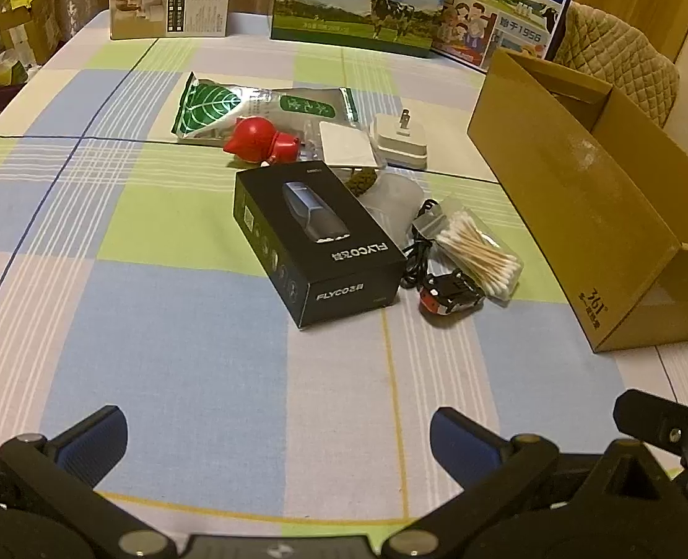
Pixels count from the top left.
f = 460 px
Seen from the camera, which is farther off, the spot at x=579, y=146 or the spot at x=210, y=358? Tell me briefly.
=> The spot at x=579, y=146, by depth.
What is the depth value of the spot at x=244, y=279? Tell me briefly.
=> About 33.2 cm from the camera.
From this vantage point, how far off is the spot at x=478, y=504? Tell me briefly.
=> Its depth is about 7.1 cm.
